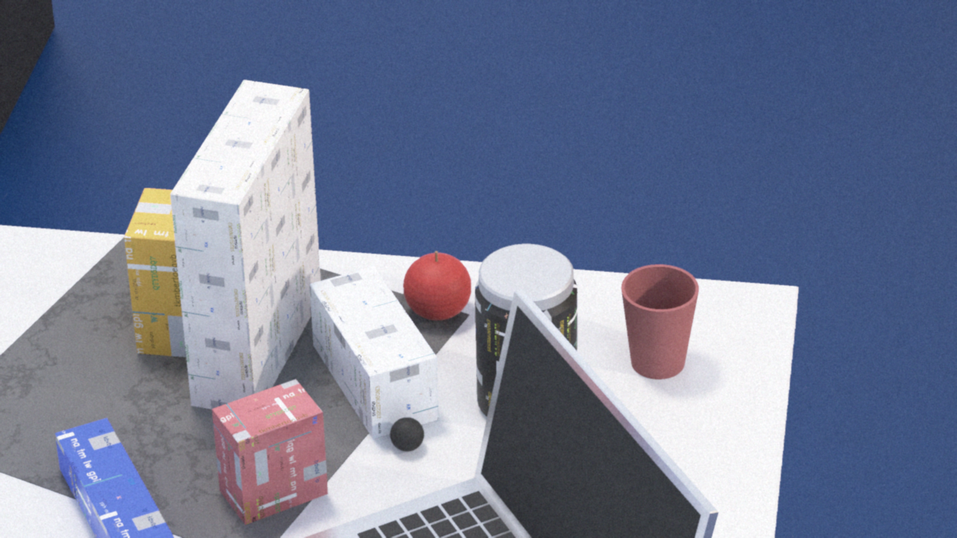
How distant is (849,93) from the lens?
3910mm

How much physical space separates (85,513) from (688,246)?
1.453 metres

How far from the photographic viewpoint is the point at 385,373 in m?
2.369

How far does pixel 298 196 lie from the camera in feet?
8.042

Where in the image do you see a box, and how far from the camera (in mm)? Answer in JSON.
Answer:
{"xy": [374, 350], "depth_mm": 2390}

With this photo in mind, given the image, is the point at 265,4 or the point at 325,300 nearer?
the point at 325,300

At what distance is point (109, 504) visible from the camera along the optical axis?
89.86 inches

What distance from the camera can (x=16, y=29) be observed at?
12.763 ft

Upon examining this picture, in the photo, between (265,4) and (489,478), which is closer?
(489,478)

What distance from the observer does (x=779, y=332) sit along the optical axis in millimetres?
2516

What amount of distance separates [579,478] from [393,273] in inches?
18.01

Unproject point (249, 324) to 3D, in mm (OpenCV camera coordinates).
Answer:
(-192, 47, 2372)

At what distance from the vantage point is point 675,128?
12.623 ft

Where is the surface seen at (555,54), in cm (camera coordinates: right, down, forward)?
(11.0, -30.4, 400.3)

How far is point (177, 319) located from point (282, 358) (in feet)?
0.320

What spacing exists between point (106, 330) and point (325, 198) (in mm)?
1214

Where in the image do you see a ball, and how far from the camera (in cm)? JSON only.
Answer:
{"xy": [407, 434], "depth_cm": 237.5}

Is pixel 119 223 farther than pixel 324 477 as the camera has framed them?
Yes

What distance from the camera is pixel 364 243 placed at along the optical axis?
364.8cm
